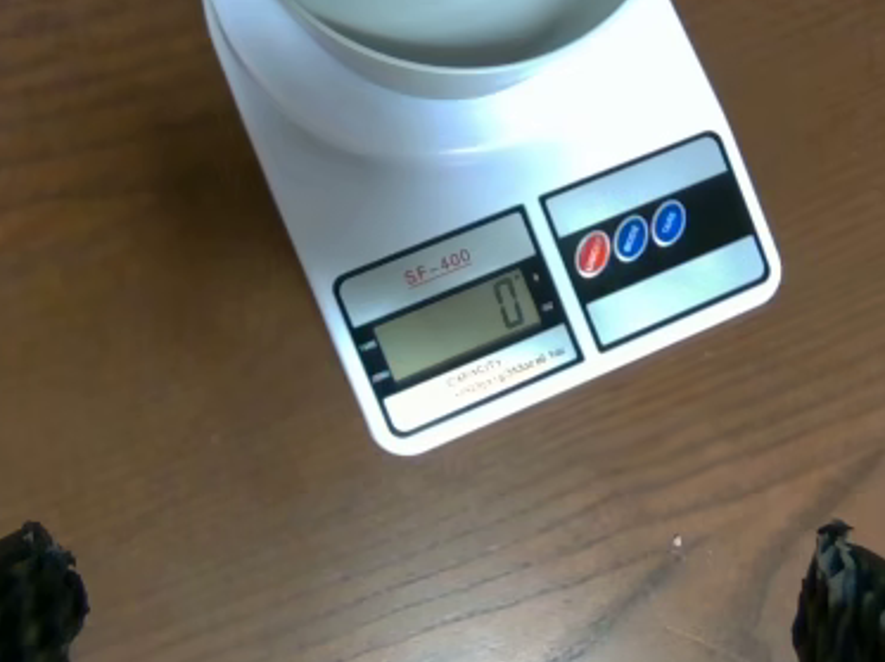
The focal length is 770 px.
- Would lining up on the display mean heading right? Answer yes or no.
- yes
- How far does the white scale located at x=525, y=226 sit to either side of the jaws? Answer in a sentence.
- For the fingers to line up with the white scale, the hand should shift 2.7 cm right.
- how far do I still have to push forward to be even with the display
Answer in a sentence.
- In the pointing direction, the distance still to close between the jaws and the display is 15.4 cm.
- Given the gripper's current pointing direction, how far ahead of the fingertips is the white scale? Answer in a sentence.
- To be level with the white scale, the gripper must still advance 16.9 cm.
